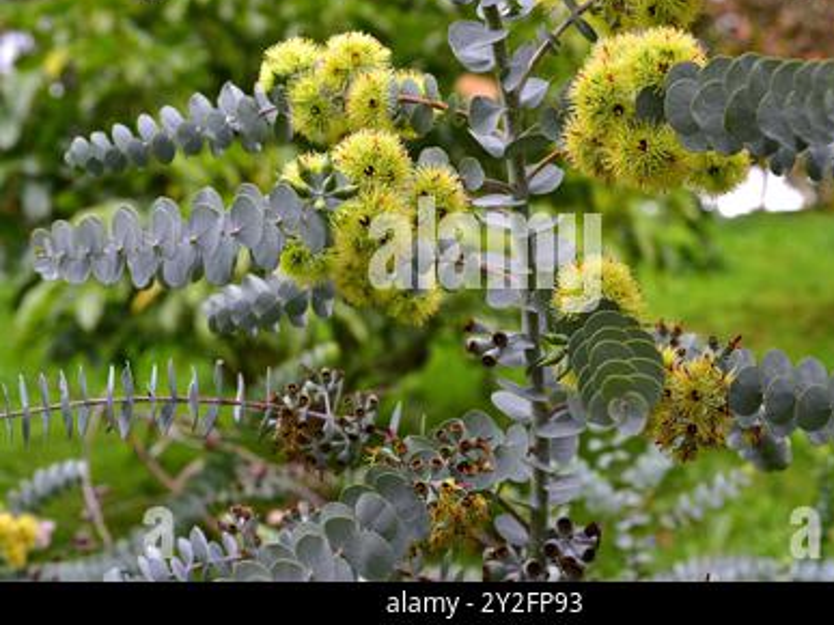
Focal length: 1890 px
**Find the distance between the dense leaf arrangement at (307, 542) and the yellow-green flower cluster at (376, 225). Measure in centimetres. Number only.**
26.3

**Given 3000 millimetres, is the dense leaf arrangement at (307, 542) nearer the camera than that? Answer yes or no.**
Yes

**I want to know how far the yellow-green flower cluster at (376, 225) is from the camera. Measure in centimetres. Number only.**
136.8

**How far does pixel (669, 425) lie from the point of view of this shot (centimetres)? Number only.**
134.7

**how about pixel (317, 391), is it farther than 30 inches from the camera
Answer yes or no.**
Yes

